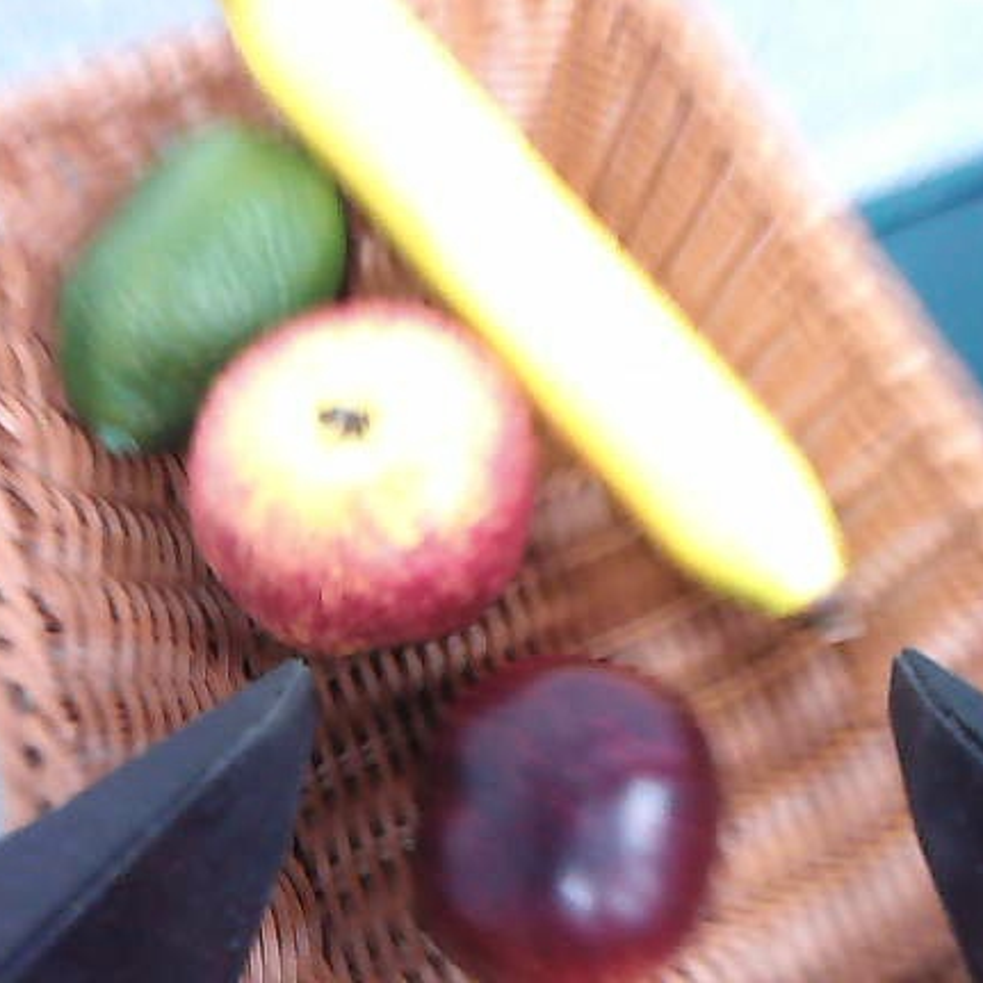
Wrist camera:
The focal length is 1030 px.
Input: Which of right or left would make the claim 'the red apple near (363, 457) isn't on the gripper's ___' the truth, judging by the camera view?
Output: right
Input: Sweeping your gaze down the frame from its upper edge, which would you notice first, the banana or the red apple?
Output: the banana
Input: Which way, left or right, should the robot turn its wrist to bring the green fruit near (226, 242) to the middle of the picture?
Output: left
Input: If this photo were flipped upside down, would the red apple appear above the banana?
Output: yes
